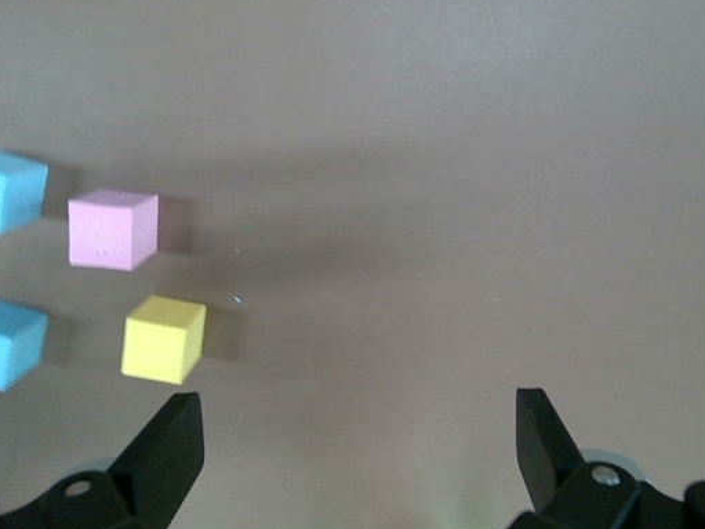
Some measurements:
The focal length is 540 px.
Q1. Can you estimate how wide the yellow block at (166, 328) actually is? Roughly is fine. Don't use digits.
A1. Eighty millimetres.

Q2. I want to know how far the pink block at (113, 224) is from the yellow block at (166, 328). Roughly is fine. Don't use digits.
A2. One hundred fourteen millimetres.

